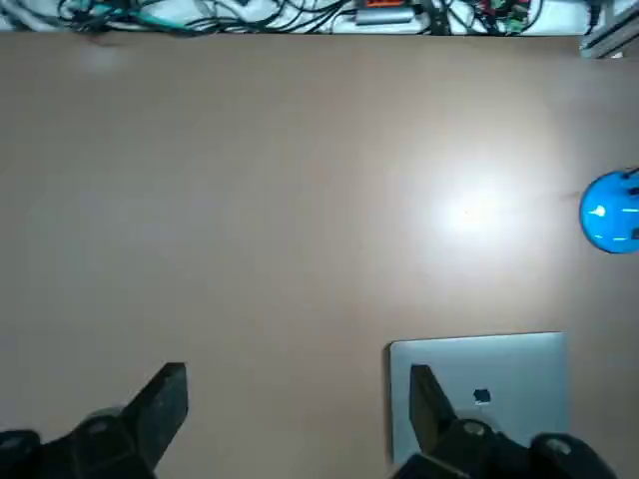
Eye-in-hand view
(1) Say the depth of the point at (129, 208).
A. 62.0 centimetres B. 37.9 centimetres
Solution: A
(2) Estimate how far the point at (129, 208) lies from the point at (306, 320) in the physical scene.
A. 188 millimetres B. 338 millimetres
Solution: B
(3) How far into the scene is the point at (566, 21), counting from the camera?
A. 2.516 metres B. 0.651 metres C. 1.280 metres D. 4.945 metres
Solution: B
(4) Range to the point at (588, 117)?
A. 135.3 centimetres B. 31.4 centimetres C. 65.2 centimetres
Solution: C
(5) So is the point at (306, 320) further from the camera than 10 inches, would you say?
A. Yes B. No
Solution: A
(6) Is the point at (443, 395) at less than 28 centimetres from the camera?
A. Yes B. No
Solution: A
